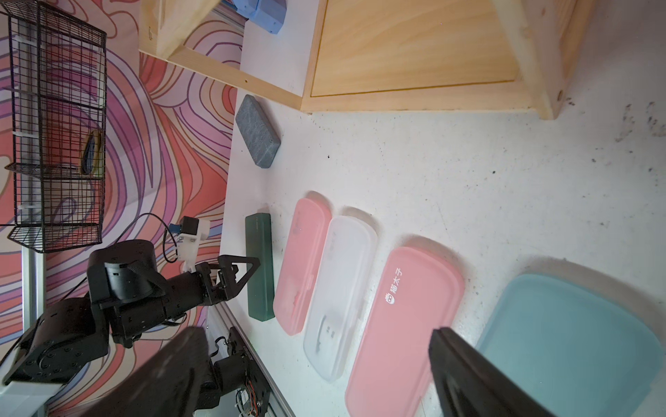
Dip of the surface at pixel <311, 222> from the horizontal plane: 2 deg
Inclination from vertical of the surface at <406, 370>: 88 deg
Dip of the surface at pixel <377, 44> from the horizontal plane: 1 deg
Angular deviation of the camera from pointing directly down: 45 deg
